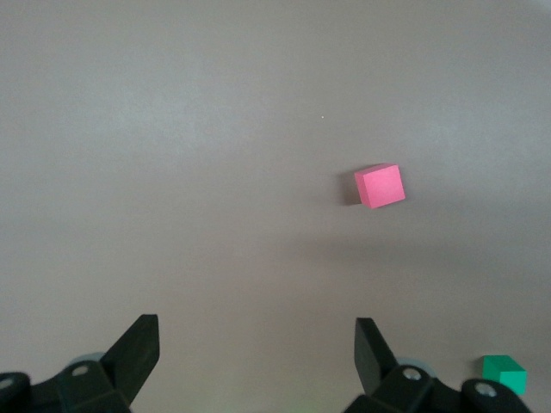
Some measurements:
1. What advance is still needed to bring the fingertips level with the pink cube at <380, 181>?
That'd be 389 millimetres.
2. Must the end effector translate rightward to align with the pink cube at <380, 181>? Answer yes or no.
yes
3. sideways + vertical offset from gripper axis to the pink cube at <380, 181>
The gripper should go 176 millimetres to the right and 76 millimetres up.
